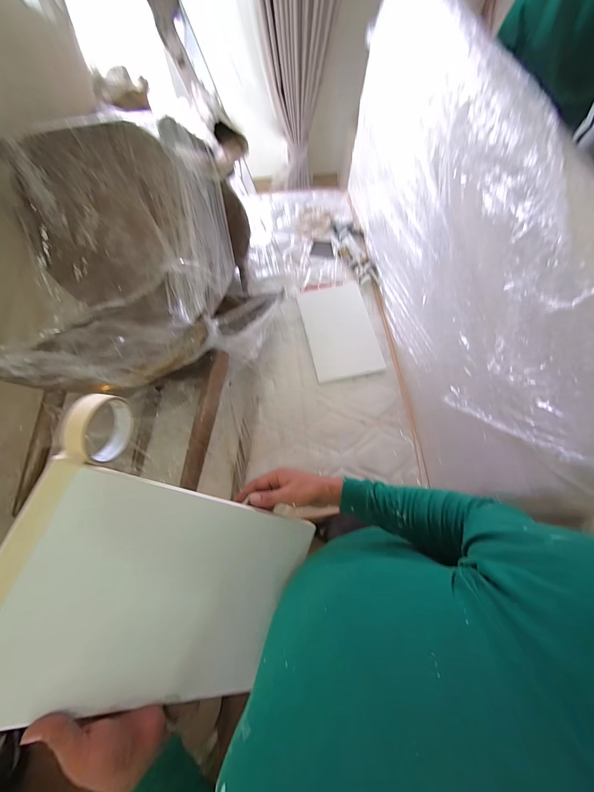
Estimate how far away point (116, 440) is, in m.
0.340
